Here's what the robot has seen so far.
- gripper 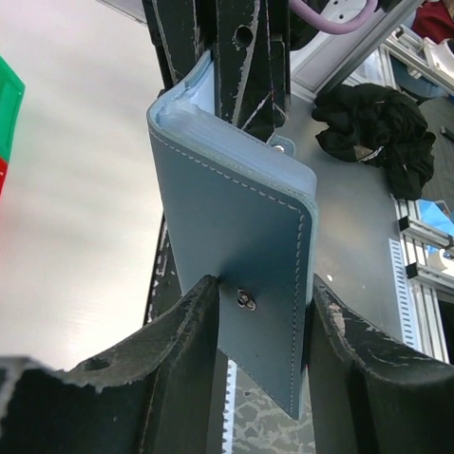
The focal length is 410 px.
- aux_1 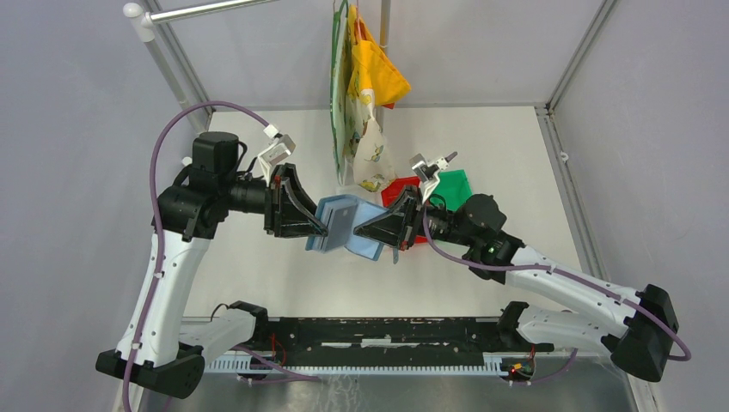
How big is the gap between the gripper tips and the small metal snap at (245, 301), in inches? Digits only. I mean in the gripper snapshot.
0.4

